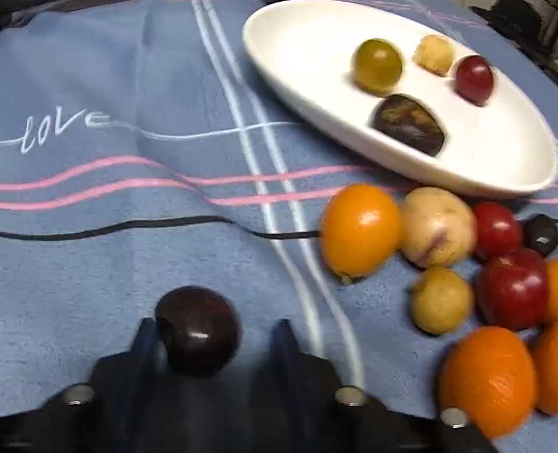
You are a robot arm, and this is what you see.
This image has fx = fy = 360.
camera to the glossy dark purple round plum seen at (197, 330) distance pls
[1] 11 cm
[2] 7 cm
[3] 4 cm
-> [1]
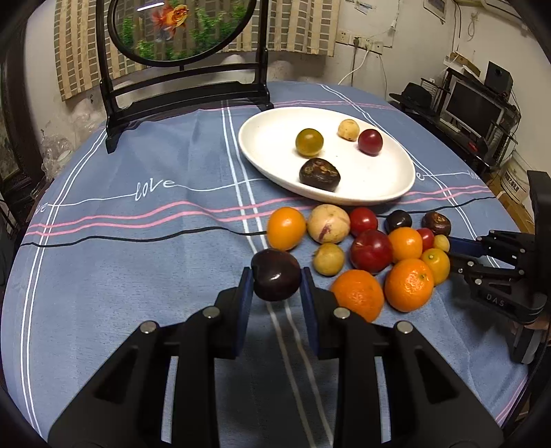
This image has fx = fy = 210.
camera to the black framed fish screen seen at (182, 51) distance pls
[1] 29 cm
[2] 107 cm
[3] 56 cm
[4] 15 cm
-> [1]
